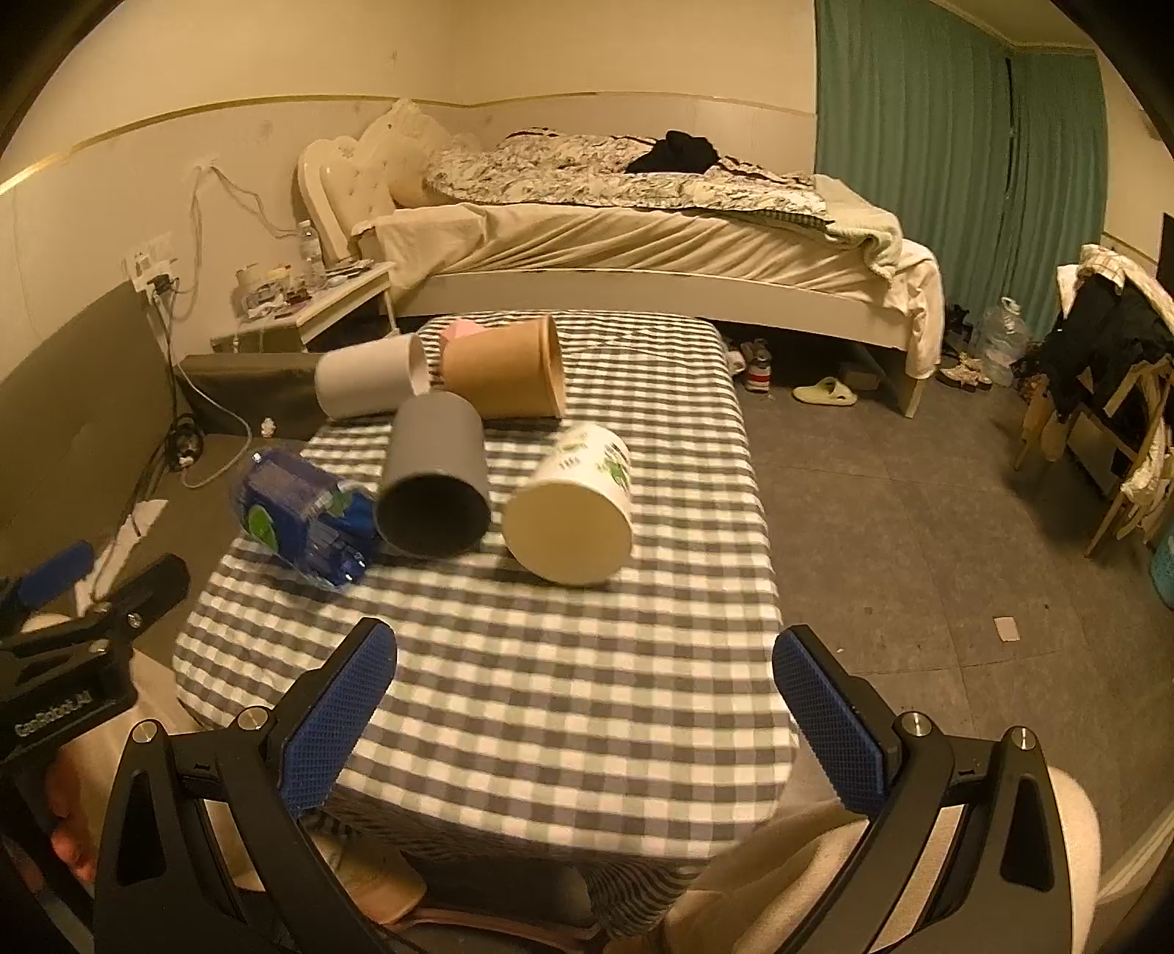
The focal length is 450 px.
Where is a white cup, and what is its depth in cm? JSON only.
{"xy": [569, 521], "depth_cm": 22.8}
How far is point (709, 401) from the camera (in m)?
0.397
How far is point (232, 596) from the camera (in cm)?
23.9
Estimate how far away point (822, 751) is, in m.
0.074
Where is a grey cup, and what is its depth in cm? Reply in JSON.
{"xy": [434, 508], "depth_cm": 28.0}
